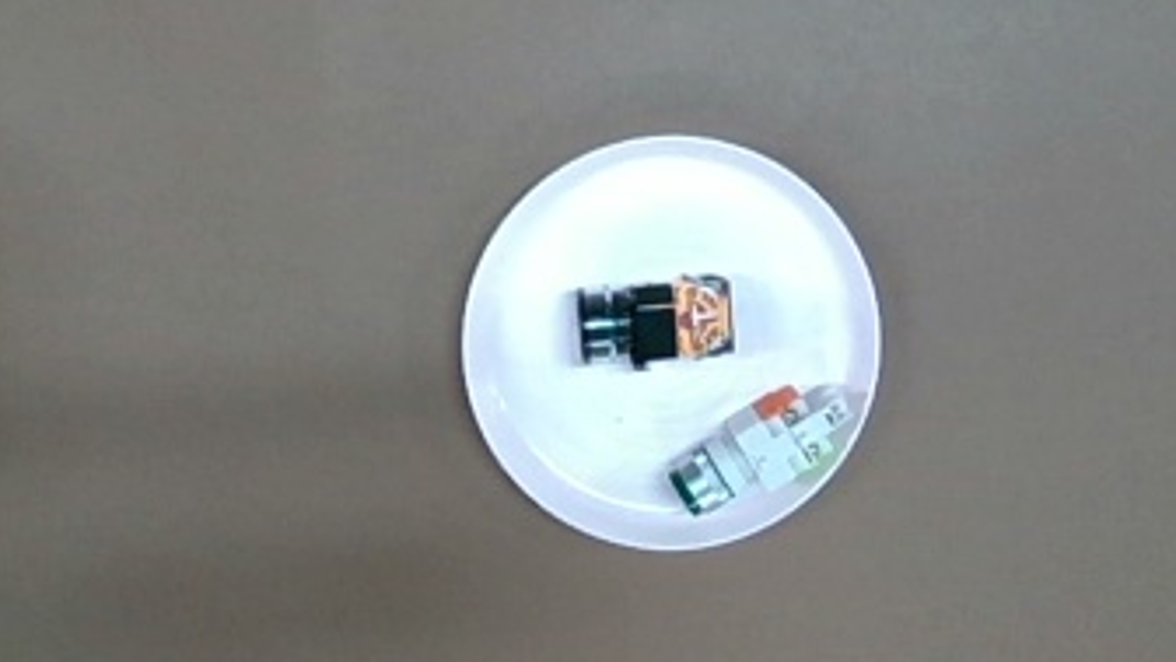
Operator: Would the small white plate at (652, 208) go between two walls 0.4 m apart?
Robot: yes
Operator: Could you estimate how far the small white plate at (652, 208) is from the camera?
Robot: Its depth is about 0.606 m.
